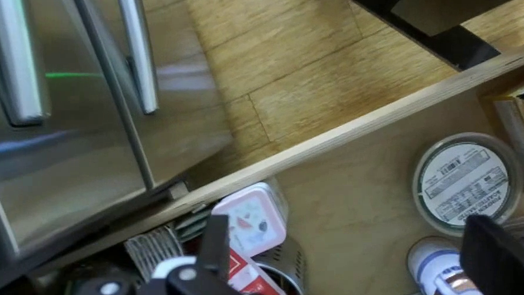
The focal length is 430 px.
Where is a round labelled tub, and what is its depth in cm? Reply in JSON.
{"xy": [465, 184], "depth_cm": 48.8}
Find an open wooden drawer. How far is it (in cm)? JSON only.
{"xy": [353, 130], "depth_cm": 47.0}
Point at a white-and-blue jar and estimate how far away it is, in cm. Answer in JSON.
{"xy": [456, 284], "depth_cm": 43.8}
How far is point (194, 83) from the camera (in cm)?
86.7
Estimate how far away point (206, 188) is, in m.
0.552
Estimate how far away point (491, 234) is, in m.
0.140
